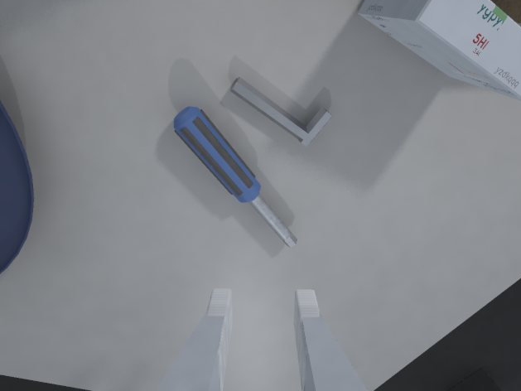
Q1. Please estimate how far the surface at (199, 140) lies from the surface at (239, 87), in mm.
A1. roughly 35 mm

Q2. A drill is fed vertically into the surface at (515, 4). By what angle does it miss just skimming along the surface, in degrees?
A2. roughly 0 deg

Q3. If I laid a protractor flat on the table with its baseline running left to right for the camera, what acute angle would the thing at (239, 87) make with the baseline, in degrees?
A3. roughly 37 deg

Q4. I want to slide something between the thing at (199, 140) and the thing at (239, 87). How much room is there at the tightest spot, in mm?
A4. roughly 18 mm

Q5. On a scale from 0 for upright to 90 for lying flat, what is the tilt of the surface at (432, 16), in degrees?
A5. roughly 90 deg

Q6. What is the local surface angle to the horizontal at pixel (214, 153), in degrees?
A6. roughly 7 deg

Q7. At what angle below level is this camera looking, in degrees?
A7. roughly 57 deg

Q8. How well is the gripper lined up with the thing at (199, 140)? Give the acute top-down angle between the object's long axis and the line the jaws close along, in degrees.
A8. roughly 56 deg

